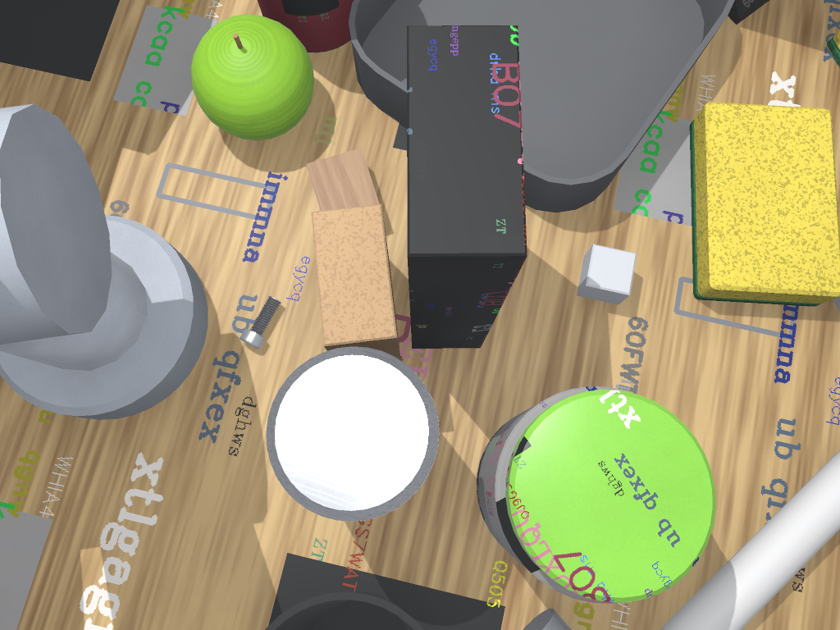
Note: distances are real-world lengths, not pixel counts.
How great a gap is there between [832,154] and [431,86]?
0.274 meters

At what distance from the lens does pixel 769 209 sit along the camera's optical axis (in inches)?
15.35

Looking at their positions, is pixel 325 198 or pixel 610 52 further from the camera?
pixel 610 52

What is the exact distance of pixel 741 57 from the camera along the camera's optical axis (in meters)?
0.439

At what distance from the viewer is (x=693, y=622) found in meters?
0.349

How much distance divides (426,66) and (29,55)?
1.050ft

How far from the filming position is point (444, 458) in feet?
1.270

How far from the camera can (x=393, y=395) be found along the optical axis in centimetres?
27.2

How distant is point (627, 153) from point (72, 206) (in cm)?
26.9

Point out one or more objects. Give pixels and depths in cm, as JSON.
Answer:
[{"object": "sponge", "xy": [764, 205], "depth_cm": 39.0}, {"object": "block", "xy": [342, 181], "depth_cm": 39.9}]

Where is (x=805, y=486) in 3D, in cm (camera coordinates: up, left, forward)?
(-8.9, -20.0, 37.3)

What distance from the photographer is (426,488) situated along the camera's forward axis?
15.11 inches

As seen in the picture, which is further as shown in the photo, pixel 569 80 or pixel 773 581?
pixel 569 80

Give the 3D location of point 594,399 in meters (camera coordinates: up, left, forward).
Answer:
(-0.033, -0.067, 0.275)

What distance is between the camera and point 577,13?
0.442 m

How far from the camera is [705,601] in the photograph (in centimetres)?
35.3

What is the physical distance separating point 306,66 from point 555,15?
16.2 centimetres
